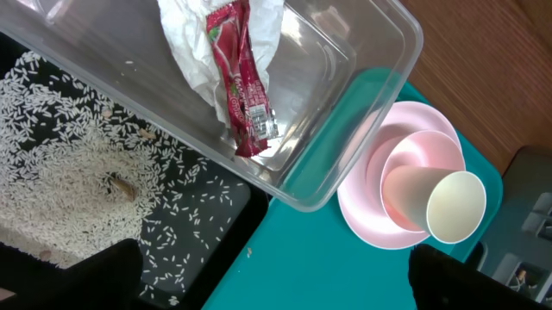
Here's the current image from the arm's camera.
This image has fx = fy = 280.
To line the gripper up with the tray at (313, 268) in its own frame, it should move 1.8 inches right and 8.2 inches down.
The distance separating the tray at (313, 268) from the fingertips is 11.0 inches.
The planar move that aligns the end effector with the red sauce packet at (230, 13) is 1.6 inches left and 3.0 inches up.
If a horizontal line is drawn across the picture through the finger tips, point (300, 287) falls below it.
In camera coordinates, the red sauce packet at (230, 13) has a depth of 9.6 inches.
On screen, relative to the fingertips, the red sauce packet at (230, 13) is higher.
